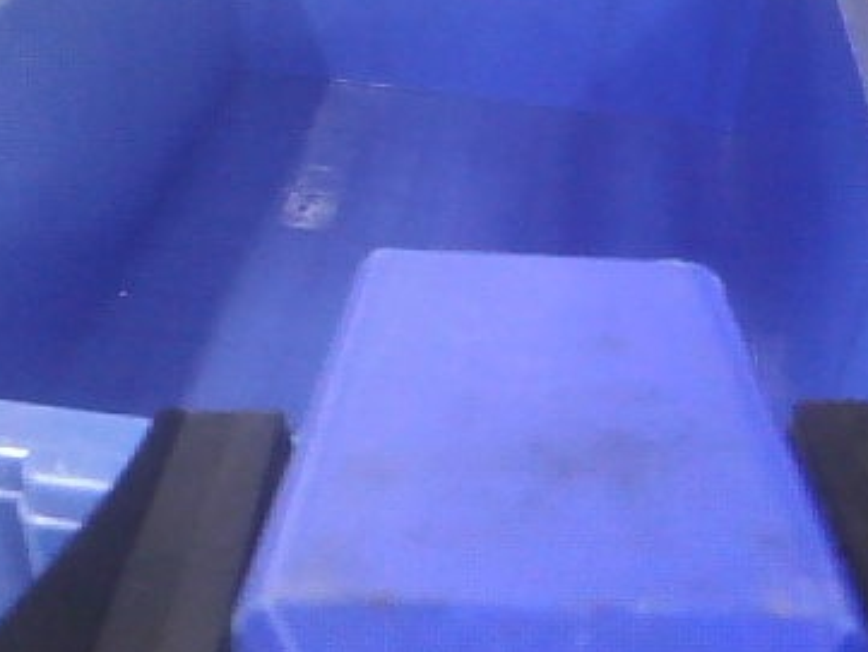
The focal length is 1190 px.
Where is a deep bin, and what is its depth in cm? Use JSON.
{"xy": [316, 34], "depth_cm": 72.5}
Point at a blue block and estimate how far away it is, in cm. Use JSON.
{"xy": [547, 556], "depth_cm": 7.7}
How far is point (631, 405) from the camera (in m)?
0.094
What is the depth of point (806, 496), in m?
0.086
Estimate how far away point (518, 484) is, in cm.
8.4
